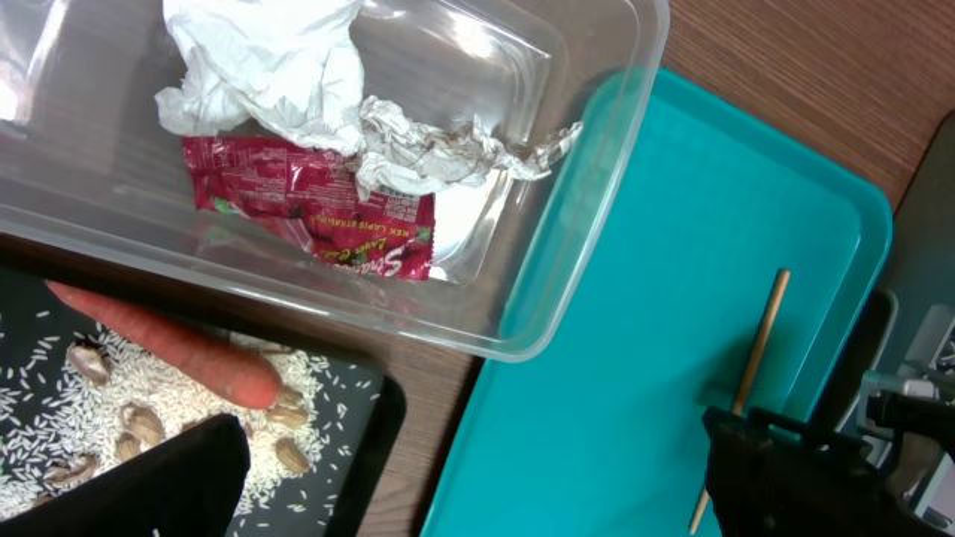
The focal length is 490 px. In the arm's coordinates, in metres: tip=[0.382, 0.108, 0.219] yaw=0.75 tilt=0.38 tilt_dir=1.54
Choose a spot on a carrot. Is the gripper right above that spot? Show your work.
Carrot: at (236, 373)
Going straight down, the gripper lands at: (387, 271)
Error right in the image ≈ -0.084 m
Error up in the image ≈ -0.058 m
Image right, in the arm's axes = (cos(yaw), sin(yaw)) = (cos(0.75), sin(0.75)) = (0.732, 0.682)
Image up, in the arm's axes = (-sin(yaw), cos(yaw)) = (-0.682, 0.732)
Move = error right × image right + error up × image up = -0.084 × (0.732, 0.682) + (-0.058) × (-0.682, 0.732) = (-0.022, -0.100) m
Goal = tip + move = (0.382, 0.108) + (-0.022, -0.100) = (0.360, 0.008) m
Distance to move = √((-0.022)² + (-0.100)²) = 0.102 m
Lined up (within 0.02 m)? 0.102 ≥ 0.02, so no
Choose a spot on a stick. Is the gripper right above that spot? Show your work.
Stick: at (781, 284)
Going straight down, the gripper lands at: (387, 271)
Error right in the image ≈ 0.320 m
Error up in the image ≈ -0.033 m
Image right, in the arm's axes = (cos(yaw), sin(yaw)) = (cos(0.75), sin(0.75)) = (0.732, 0.682)
Image up, in the arm's axes = (-sin(yaw), cos(yaw)) = (-0.682, 0.732)
Move = error right × image right + error up × image up = 0.320 × (0.732, 0.682) + (-0.033) × (-0.682, 0.732) = (0.257, 0.194) m
Goal = tip + move = (0.382, 0.108) + (0.257, 0.194) = (0.639, 0.302) m
Distance to move = √(0.257² + 0.194²) = 0.322 m
Lined up (within 0.02 m)? 0.322 ≥ 0.02, so no
